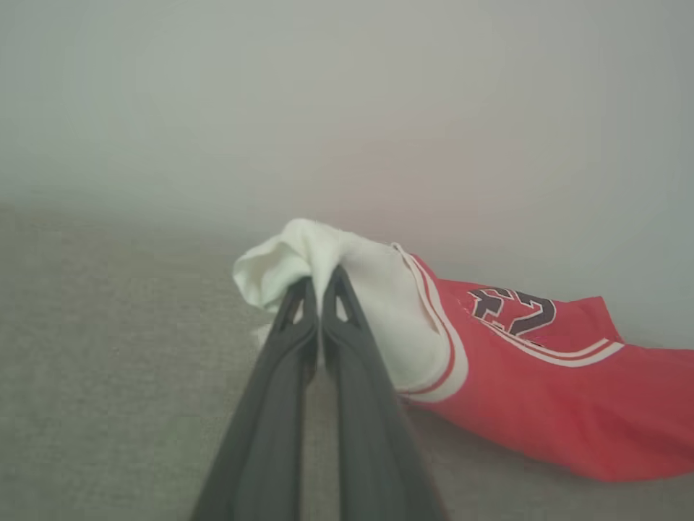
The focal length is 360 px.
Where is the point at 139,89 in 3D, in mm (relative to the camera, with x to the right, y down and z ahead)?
(-218, -180, 355)

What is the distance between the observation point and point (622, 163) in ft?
1.400

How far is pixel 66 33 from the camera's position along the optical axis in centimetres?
32.1

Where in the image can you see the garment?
[563,391]

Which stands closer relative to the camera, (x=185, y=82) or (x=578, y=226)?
(x=185, y=82)

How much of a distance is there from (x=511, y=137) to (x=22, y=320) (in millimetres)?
467

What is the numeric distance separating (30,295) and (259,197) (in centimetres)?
25.6

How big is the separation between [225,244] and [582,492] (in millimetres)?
432

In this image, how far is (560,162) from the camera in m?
0.422

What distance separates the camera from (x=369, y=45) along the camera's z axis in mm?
342

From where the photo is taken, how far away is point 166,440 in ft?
0.579

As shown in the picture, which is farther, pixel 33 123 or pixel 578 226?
pixel 578 226

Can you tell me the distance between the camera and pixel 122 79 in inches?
13.71

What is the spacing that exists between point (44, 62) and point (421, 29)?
0.383m

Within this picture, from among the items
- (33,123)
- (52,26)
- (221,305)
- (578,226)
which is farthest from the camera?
(578,226)

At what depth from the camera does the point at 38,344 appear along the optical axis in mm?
194

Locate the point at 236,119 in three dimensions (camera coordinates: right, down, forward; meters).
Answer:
(-0.121, -0.154, 0.378)

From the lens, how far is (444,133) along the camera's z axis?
396 millimetres
